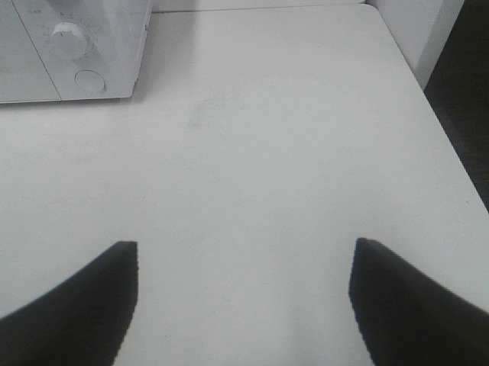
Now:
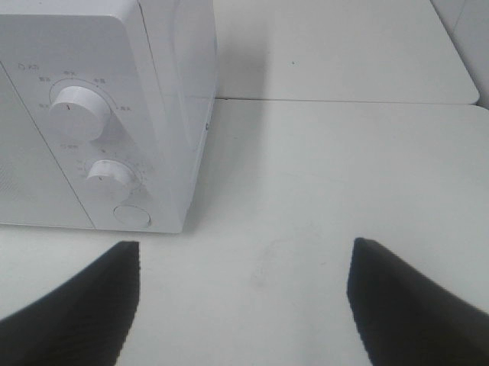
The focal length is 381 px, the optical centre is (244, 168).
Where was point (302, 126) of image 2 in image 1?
[227, 27]
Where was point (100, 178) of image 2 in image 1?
[61, 33]
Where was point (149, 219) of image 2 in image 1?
[104, 85]
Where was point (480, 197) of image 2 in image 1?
[360, 63]
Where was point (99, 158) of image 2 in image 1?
[59, 22]
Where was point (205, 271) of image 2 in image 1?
[153, 122]
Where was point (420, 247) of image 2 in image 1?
[314, 95]
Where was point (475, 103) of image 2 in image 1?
[364, 2]
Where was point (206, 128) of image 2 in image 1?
[146, 29]
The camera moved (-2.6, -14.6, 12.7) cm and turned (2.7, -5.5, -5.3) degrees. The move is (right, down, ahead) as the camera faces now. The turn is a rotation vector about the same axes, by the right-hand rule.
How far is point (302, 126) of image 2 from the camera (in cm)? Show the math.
In image 1: (227, 27)
Lens distortion: small
Corrected for the turn = (227, 27) rotated by (-2.7, 5.5, 5.3) degrees = (276, 48)
Shift in y = 48 − 126 = -78 px
Pixels from centre = 48 − 168 = -120 px
Depth = (focal length × move down − pixels from centre × move ahead) / shift = (381 × (-14.6) − (-120) × 12.7) / (-78) = (-5562.6 − (-1524)) / (-78) = -4038.6 / (-78) = 51.8 cm
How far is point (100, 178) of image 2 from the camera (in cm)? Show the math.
In image 1: (61, 33)
Lens distortion: small
Corrected for the turn = (61, 33) rotated by (-2.7, 5.5, 5.3) degrees = (118, 44)
Shift in y = 44 − 178 = -134 px
Pixels from centre = 44 − 168 = -124 px
Depth = (focal length × move down − pixels from centre × move ahead) / shift = (381 × (-14.6) − (-124) × 12.7) / (-134) = (-5562.6 − (-1574.8)) / (-134) = -3987.8 / (-134) = 29.8 cm
